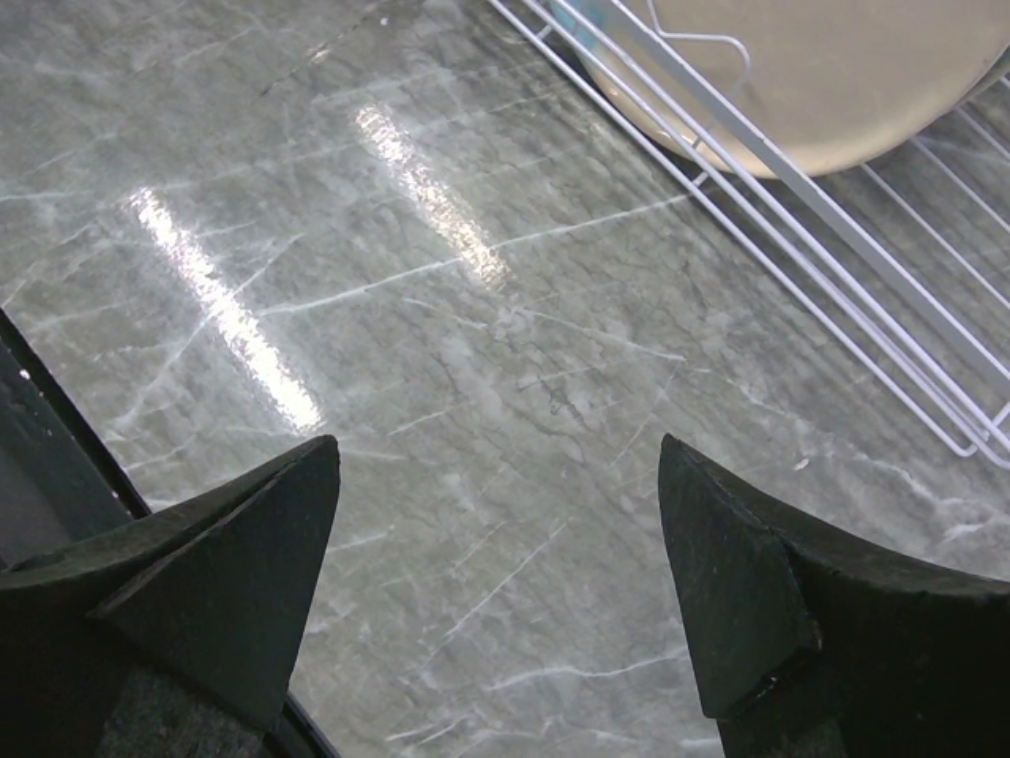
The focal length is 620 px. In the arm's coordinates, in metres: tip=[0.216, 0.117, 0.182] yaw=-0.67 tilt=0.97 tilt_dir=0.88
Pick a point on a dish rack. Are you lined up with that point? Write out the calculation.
Dish rack: at (868, 245)
Where the gripper would land if lowered straight down: (504, 442)
Gap right in the image ≈ 0.197 m
Gap up in the image ≈ 0.105 m
Image right, in the arm's axes = (cos(yaw), sin(yaw)) = (cos(-0.67), sin(-0.67)) = (0.784, -0.621)
Image up, in the arm's axes = (-sin(yaw), cos(yaw)) = (0.621, 0.784)
Move = gap right · image right + gap up · image up = 0.197 · (0.784, -0.621) + 0.105 · (0.621, 0.784) = (0.220, -0.040) m
Target = tip + move = (0.216, 0.117) + (0.220, -0.040) = (0.436, 0.077) m
Distance to move = √(0.220² + (-0.040)²) = 0.224 m
Lined up (within 0.02 m)? 0.224 ≥ 0.02, so no
